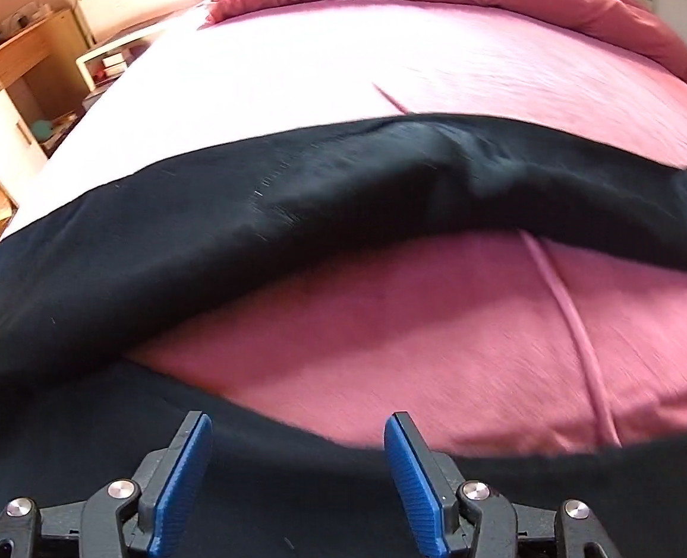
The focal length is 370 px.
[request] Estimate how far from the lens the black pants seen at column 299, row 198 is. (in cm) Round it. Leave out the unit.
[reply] 19
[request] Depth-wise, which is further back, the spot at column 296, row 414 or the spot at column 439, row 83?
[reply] spot at column 439, row 83
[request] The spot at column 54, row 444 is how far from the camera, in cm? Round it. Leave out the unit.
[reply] 15
